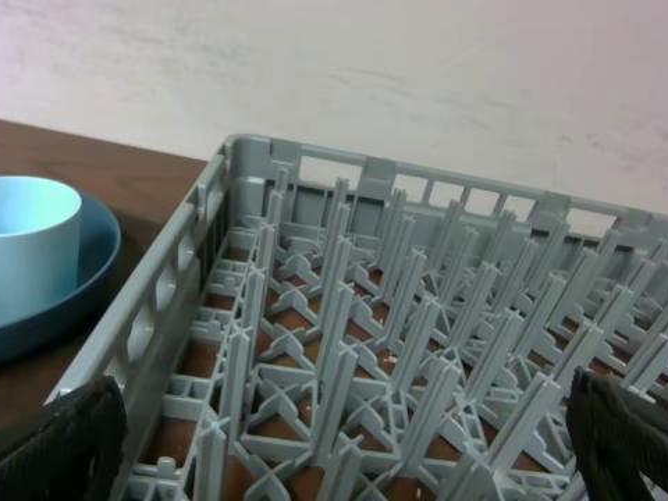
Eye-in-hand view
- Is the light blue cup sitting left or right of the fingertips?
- left
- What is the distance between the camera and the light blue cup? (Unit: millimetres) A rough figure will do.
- 292mm
